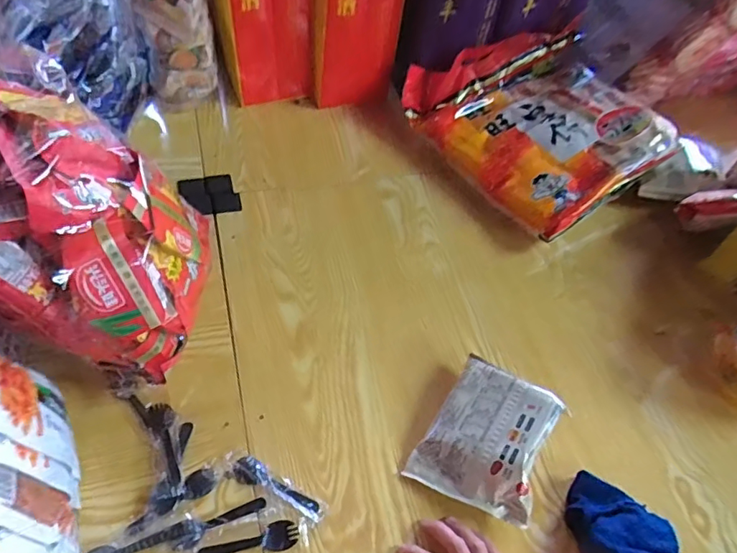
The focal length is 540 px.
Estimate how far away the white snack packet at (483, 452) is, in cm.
65.4
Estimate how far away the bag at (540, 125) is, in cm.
93.5
